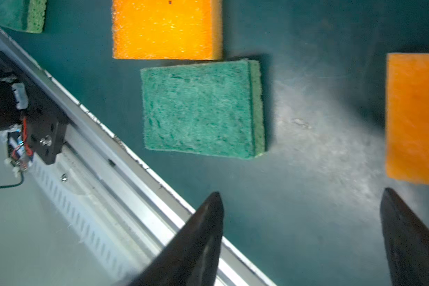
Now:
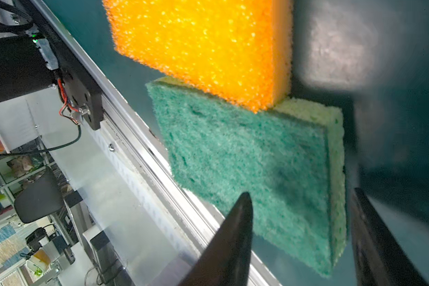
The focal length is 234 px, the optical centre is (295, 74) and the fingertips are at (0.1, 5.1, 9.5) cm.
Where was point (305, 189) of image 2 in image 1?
[238, 99]
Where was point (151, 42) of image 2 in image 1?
[143, 43]
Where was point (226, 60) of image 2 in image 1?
[189, 36]
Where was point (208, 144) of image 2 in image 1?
[181, 98]
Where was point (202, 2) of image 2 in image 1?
[179, 11]
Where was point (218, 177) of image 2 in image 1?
[184, 123]
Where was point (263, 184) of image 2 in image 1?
[216, 109]
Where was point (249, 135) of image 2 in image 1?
[210, 79]
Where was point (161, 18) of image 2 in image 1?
[153, 26]
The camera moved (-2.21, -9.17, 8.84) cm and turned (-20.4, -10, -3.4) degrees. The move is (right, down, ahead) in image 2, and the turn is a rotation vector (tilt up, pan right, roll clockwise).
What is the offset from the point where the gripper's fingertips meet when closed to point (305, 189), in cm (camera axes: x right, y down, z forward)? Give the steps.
Match in image 1: (238, 99)
Lens distortion: small
With the camera's turn undone = (238, 99) rotated by (20.4, 10, 3.4) degrees = (280, 12)
Disparity in y = 12 - 189 = -177 px
Pixels from centre = 12 - 74 = -62 px
Depth = (focal length * move down - pixels from centre * move ahead) / disparity = (234 * (-9.17) - (-62) * 8.84) / (-177) = (-2145.78 - (-548.08)) / (-177) = -1597.7 / (-177) = 9.0 cm
Right of the camera ≈ 0.4 cm
Down from the camera ≈ 4.1 cm
From the fingertips = (right, down, depth) - fingertips = (0.4, 4.1, 9.0) - (0.1, 5.1, 9.5) = (0.3, -1.0, -0.5) cm
Between the fingers? maybe
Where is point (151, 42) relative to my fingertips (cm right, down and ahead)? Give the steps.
Match in image 1: (143, 43)
Lens distortion: small
With the camera's turn undone = (143, 43) rotated by (20.4, 10, 3.4) degrees = (186, -51)
Disparity in y = -51 - 42 = -93 px
Pixels from centre = -51 - 74 = -125 px
Depth = (focal length * move down - pixels from centre * move ahead) / disparity = (234 * (-9.17) - (-125) * 8.84) / (-93) = (-2145.78 - (-1105)) / (-93) = -1040.78 / (-93) = 11.2 cm
Right of the camera ≈ -6.9 cm
Down from the camera ≈ -1.4 cm
From the fingertips = (right, down, depth) - fingertips = (-6.9, -1.4, 11.2) - (0.1, 5.1, 9.5) = (-7.0, -6.5, 1.7) cm
Between the fingers? no
